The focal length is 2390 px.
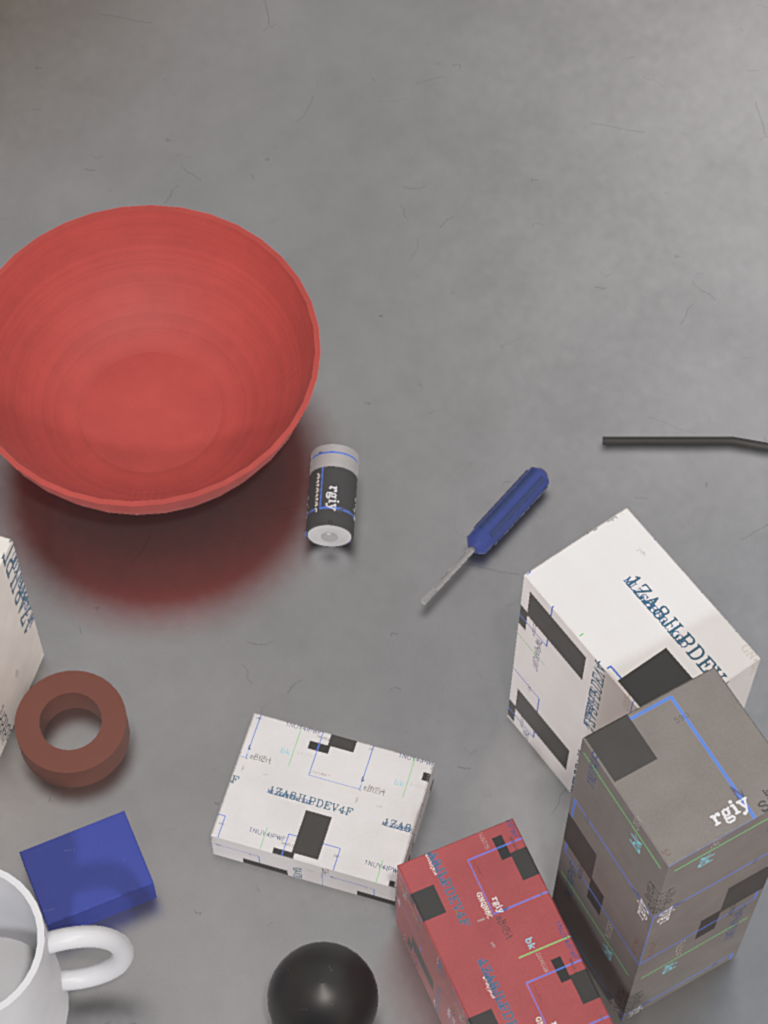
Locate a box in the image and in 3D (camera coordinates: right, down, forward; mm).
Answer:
[322,808], at (-31, 148, 1191)

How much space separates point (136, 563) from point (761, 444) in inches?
13.76

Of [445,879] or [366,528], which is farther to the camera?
[366,528]

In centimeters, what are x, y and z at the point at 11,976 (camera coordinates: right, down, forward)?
(-18.3, 22.8, 117.2)

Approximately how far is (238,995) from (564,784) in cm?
19.8

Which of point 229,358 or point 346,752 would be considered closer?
point 346,752

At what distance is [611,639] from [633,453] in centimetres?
25.3

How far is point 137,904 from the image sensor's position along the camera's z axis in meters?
1.19

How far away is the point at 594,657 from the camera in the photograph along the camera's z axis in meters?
1.08

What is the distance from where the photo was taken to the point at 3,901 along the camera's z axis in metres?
1.13

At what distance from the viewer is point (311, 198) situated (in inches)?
55.38

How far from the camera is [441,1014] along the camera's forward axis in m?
1.16

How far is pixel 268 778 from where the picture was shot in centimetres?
119.9

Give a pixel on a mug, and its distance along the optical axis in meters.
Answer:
[46,970], 1.095 meters

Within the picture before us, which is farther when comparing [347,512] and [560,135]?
[560,135]

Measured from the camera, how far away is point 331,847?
1.18 meters

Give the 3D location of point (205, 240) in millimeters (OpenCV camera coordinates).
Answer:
(-99, -151, 1330)

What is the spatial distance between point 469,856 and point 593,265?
410 mm

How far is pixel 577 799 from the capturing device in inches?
41.65
